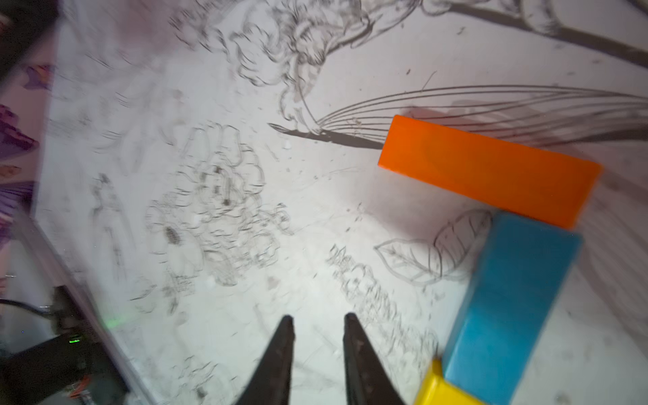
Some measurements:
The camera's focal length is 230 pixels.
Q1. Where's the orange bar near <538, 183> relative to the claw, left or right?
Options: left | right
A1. right

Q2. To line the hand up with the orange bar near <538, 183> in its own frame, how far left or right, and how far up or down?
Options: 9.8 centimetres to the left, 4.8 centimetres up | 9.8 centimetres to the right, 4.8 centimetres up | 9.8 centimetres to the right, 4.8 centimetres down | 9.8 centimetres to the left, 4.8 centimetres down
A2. 9.8 centimetres to the right, 4.8 centimetres up

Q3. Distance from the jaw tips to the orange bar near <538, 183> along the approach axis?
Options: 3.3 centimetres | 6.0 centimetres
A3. 3.3 centimetres

